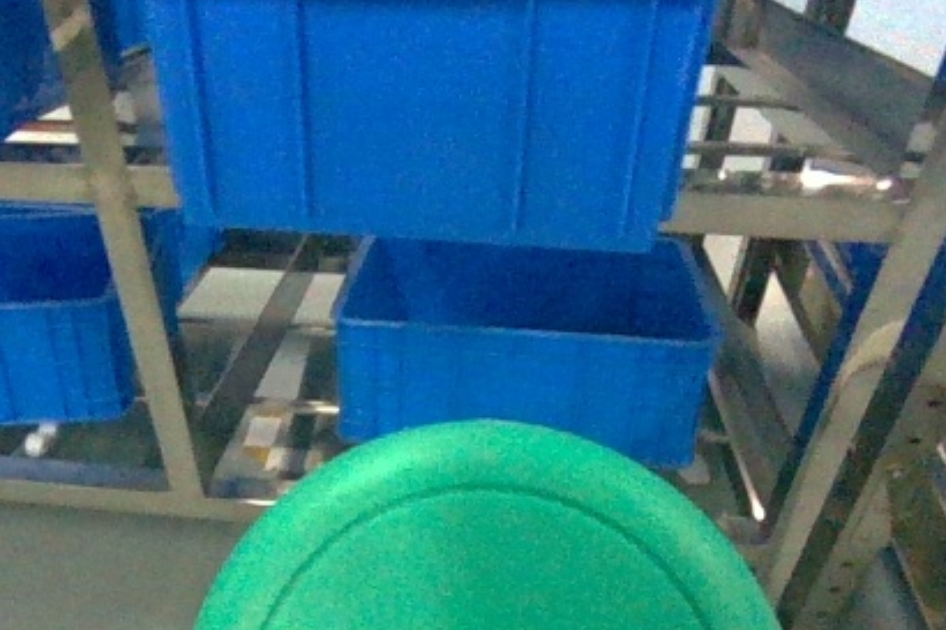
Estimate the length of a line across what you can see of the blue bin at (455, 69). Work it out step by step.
Actual size: about 33.3 cm
Edge pixels: (155, 56), (697, 81)
Size in the image = sqrt((697 - 155)^2 + (81 - 56)^2) = 543 px
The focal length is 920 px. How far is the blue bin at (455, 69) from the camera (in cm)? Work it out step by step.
Depth = focal length * actual size / size in the image = 920 * 33.3 / 543 = 56.4 cm
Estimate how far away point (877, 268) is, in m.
0.761
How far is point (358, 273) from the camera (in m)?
1.135
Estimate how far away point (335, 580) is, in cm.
6.7
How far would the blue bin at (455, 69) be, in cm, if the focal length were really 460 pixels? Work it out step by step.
Depth = focal length * actual size / size in the image = 460 * 33.3 / 543 = 28.2 cm
